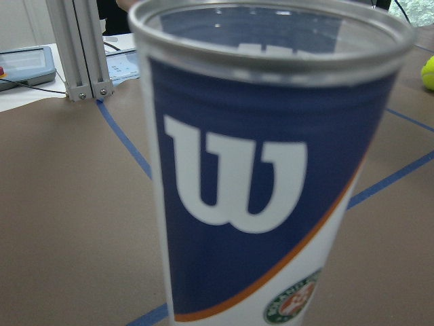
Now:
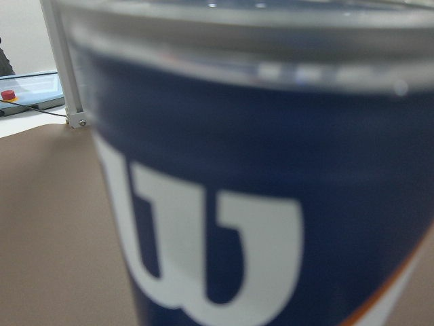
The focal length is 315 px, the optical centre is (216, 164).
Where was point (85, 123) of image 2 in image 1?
[85, 96]
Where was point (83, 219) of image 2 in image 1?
[96, 180]
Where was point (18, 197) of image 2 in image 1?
[33, 164]
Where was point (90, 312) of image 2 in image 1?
[116, 253]
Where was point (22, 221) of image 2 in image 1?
[41, 184]
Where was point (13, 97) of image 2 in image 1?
[2, 73]
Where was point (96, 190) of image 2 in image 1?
[105, 156]
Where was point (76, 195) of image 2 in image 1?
[87, 161]
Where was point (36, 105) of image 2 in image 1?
[26, 81]
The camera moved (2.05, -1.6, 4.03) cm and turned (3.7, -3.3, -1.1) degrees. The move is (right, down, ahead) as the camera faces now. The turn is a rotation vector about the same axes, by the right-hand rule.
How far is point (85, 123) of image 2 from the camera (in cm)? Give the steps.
Same point in image 1: (85, 96)
Lens distortion: small
Without the rotation = (85, 96) rotated by (-3.7, 3.3, 1.1) degrees = (108, 116)
Disparity in x = 108 - 85 = 23 px
Pixels from centre = 108 - 216 = -108 px
Depth = (focal length · move right - pixels from centre · move ahead) / disparity = (315 · 2.05 - (-108) · 4.03) / 23 = (645.75 - (-435.24)) / 23 = 1080.99 / 23 = 47.0 cm
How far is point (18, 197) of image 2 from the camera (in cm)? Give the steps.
Same point in image 1: (33, 164)
Lens distortion: small
Without the rotation = (33, 164) rotated by (-3.7, 3.3, 1.1) degrees = (56, 181)
Disparity in x = 56 - 18 = 38 px
Pixels from centre = 56 - 216 = -160 px
Depth = (focal length · move right - pixels from centre · move ahead) / disparity = (315 · 2.05 - (-160) · 4.03) / 38 = (645.75 - (-644.8)) / 38 = 1290.55 / 38 = 34.0 cm
